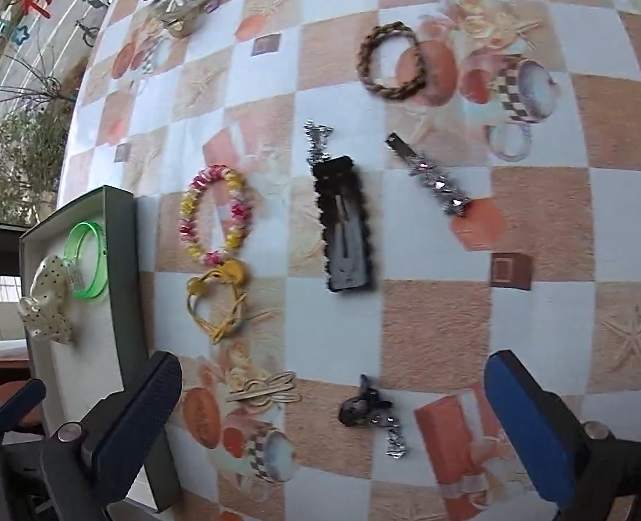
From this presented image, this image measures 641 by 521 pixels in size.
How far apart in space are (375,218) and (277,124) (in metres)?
0.102

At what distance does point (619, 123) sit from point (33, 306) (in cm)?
50.4

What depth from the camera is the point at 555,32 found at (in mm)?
169

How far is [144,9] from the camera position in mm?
335

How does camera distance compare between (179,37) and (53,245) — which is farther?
(53,245)

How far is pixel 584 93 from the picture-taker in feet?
0.536

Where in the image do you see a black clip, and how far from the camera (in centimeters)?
(365, 406), 19.8 centimeters

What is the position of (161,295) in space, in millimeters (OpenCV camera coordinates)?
(-133, 29, 279)

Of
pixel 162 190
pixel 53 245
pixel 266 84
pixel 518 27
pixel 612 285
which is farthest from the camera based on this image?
pixel 53 245

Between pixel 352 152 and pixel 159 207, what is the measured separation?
0.173 m

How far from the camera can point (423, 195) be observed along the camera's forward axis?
0.204 meters

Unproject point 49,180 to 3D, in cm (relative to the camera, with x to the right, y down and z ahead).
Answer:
(-294.7, -83.9, 300.8)

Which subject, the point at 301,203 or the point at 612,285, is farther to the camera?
the point at 301,203

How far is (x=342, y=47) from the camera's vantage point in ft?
0.755

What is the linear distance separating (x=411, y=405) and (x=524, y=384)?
5.15 inches

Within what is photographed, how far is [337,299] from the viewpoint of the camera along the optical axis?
0.221 metres

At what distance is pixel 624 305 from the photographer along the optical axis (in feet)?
0.497

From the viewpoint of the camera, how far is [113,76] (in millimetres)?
337

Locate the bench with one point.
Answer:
(634,135)
